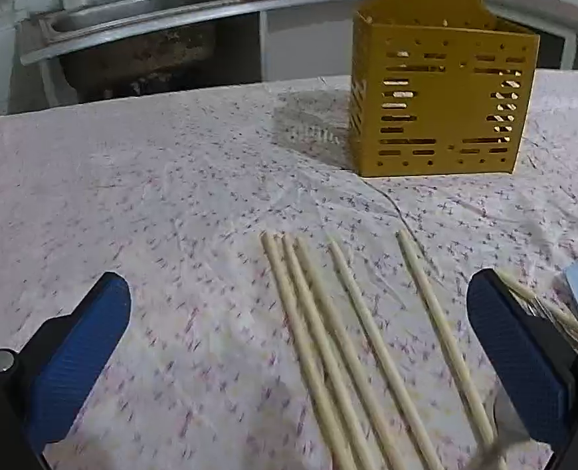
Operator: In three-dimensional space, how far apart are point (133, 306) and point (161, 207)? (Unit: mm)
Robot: My estimate is 98mm.
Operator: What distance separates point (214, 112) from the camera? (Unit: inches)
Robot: Approximately 17in.
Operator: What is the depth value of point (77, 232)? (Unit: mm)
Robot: Roughly 285mm from the viewpoint.
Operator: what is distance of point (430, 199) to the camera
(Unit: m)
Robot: The depth is 0.30m.
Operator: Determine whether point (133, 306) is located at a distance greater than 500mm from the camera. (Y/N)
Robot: N
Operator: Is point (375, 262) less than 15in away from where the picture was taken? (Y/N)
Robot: Y
